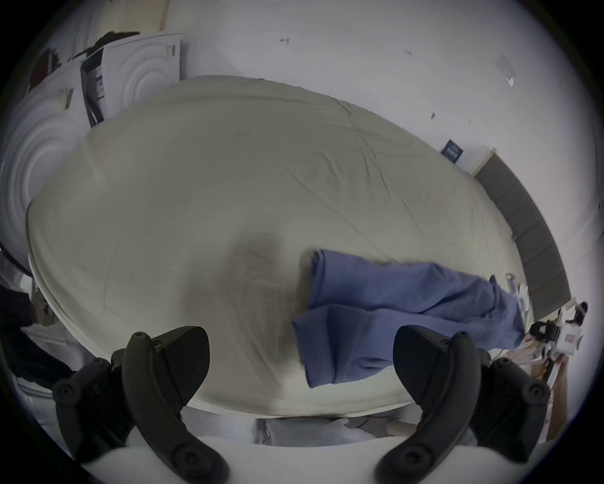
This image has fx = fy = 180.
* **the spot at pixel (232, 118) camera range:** 0.33 m
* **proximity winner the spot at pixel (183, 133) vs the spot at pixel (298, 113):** the spot at pixel (183, 133)
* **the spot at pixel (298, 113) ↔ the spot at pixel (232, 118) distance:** 0.19 m
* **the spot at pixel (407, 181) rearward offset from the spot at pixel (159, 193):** 0.18 m
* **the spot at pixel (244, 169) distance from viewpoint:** 0.25 m
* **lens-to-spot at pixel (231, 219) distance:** 0.20 m
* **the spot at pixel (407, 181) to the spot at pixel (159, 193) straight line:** 0.50 m
